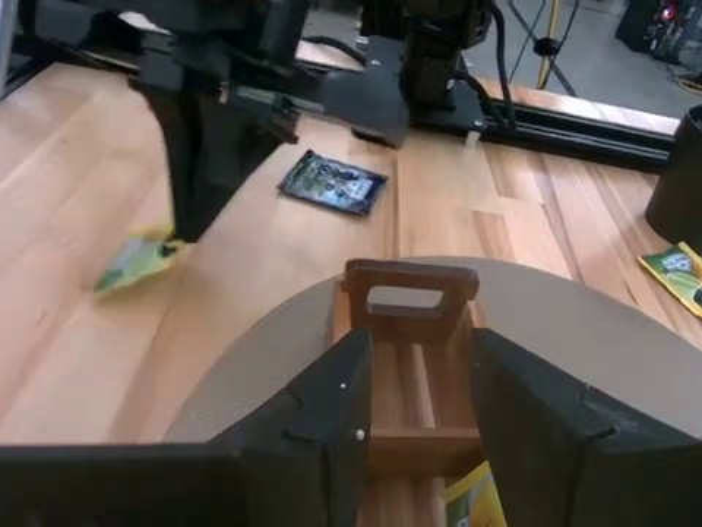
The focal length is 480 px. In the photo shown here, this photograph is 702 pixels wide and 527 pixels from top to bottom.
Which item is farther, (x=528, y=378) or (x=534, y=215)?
(x=534, y=215)

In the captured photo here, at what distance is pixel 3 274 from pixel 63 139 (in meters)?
0.147

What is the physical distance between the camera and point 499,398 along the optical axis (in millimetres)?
86

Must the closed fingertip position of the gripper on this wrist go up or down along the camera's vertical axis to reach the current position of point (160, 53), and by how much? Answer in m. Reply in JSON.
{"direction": "up", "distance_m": 0.117}

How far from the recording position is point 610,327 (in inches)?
12.67

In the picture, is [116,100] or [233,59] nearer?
[233,59]

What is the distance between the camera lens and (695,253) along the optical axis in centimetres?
40.4

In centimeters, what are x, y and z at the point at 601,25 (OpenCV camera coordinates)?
(249.9, -236.8, 456.3)

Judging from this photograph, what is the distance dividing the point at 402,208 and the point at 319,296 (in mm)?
123

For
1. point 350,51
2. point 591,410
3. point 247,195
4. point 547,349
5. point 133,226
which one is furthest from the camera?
point 350,51

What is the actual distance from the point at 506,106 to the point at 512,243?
208 millimetres

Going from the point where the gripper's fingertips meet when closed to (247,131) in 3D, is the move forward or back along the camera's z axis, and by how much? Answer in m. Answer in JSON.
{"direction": "forward", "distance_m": 0.126}

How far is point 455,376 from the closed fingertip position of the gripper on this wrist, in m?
0.149

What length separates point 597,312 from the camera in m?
0.330

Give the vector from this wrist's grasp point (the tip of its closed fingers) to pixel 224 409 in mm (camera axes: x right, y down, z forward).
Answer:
(-80, 53, 131)

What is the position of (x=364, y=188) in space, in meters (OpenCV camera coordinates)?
(0.012, -0.062, 0.392)

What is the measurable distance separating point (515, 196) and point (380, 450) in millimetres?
303

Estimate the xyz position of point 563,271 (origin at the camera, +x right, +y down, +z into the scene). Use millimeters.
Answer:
(166, 6, 360)

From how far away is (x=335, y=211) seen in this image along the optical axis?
0.370 meters

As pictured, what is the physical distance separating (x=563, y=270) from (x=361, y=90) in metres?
0.237

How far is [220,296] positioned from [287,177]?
133mm

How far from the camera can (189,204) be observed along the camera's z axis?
0.247 metres

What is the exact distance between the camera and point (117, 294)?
0.282 meters

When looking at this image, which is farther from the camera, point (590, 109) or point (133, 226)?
point (590, 109)

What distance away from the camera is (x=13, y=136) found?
1.235 ft

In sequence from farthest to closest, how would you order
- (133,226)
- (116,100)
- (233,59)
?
(116,100) → (133,226) → (233,59)

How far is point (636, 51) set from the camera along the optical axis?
13.339 ft
